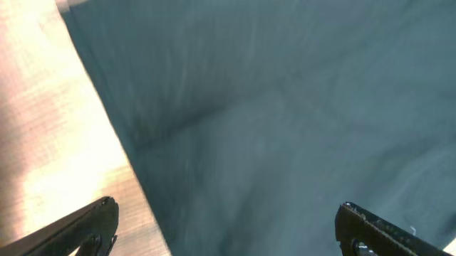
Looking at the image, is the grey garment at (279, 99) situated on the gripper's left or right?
Right, as far as I can tell.

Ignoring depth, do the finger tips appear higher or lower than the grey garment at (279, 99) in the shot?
The finger tips are lower in the shot.

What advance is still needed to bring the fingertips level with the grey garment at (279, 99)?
That'd be 5.0 inches.

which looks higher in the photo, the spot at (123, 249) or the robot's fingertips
The robot's fingertips are higher in the photo.

